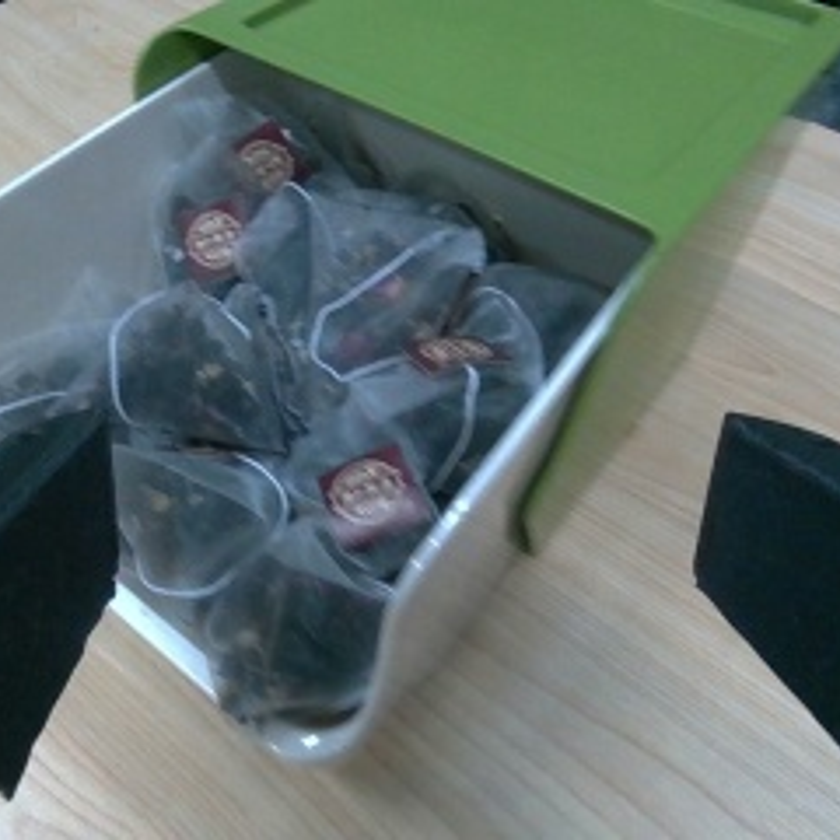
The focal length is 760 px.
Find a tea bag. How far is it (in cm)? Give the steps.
Pixel: (201, 498)
Edges: (194, 597), (201, 453)
Apparent span = √((201 − 194)² + (597 − 453)²) = 144 px
Actual span ≈ 3.2 cm
Distance from the camera = focal length × actual span ÷ apparent span = 760 × 3.2 ÷ 144 = 16.9 cm
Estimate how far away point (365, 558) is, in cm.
16.0
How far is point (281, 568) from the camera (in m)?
0.160
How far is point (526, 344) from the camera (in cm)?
17.4
